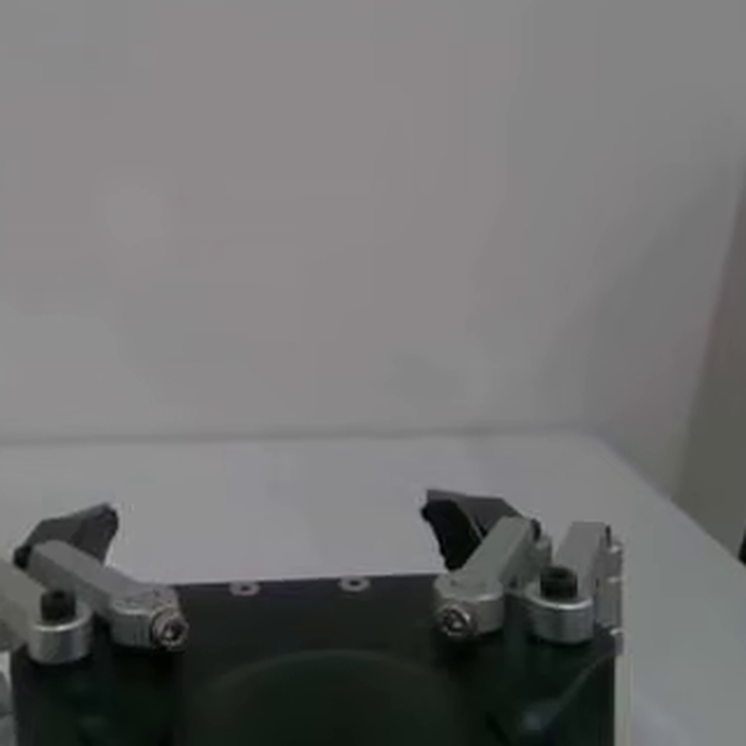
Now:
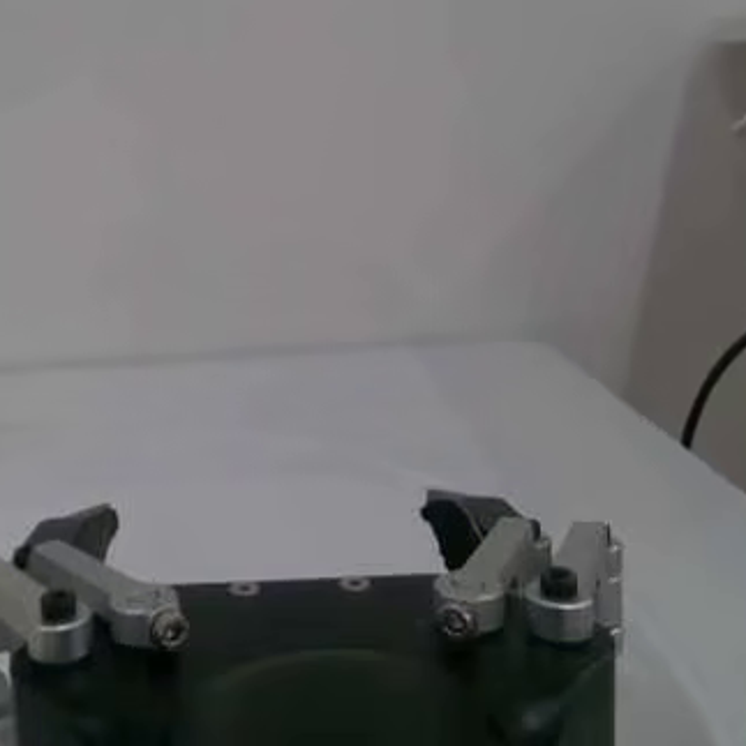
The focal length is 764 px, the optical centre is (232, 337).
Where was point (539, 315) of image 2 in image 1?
[591, 411]
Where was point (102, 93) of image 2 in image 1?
[167, 185]
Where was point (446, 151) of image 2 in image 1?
[501, 249]
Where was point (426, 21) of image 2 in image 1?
[484, 125]
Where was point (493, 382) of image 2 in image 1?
[545, 482]
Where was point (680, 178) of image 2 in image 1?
[736, 281]
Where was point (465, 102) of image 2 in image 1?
[521, 203]
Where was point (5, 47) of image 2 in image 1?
[77, 140]
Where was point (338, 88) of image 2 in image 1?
[396, 187]
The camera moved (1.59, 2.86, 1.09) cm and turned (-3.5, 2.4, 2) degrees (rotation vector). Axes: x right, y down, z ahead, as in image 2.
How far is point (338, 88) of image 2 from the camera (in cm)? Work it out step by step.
Same point in image 1: (396, 187)
Lens distortion: small
Without the rotation = (396, 187) rotated by (3.5, -2.4, -2) degrees = (359, 134)
Disparity in y = 134 - 88 = 46 px
Pixels from centre = 134 - 337 = -203 px
Depth = (focal length * move down - pixels from centre * move ahead) / disparity = (764 * 2.86 - (-203) * 1.09) / 46 = (2185.04 - (-221.27)) / 46 = 2406.31 / 46 = 52.3 cm
